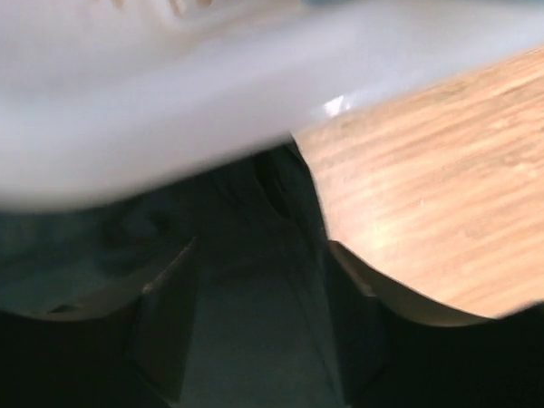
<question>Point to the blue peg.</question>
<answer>This photo doesn't show any blue peg.</answer>
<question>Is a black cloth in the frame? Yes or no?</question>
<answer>Yes</answer>
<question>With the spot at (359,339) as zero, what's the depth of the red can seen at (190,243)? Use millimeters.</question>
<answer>This image doesn't seem to have a red can in it.</answer>
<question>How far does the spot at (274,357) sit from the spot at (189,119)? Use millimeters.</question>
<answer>119 mm</answer>
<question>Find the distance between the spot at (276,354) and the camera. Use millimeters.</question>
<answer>173 mm</answer>
